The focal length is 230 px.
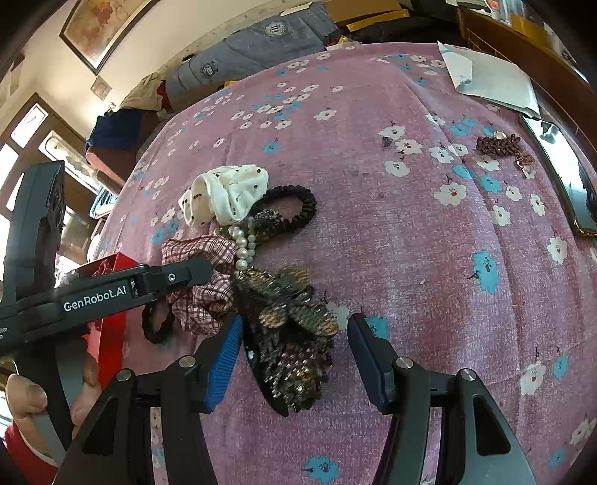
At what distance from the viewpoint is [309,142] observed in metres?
0.22

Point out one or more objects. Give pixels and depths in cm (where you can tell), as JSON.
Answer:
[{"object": "sequined hair clip", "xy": [291, 336], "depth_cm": 11.1}, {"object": "small black hair band", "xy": [157, 321]}, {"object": "mirror", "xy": [563, 175]}]

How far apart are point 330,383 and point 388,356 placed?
0.06 meters

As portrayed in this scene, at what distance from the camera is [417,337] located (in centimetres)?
11.4

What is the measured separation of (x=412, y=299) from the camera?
0.408ft

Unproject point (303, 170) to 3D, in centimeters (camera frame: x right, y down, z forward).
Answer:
(0.8, -8.1, 20.4)

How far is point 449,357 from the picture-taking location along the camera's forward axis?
3.97 inches

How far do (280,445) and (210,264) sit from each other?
0.14 metres

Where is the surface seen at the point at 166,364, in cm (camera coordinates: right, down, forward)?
(-12.2, 10.1, 17.5)

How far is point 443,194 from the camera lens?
14.0 cm

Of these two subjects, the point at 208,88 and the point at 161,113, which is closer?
the point at 208,88

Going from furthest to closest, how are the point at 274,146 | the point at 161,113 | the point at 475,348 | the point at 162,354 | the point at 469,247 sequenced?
the point at 161,113 → the point at 274,146 → the point at 162,354 → the point at 469,247 → the point at 475,348

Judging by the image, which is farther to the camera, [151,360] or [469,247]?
[151,360]

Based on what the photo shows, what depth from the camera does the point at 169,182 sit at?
317 mm

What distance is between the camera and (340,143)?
0.20 m

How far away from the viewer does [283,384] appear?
10.3 centimetres

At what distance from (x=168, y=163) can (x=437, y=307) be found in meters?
0.45

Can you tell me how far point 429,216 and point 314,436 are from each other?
165 mm
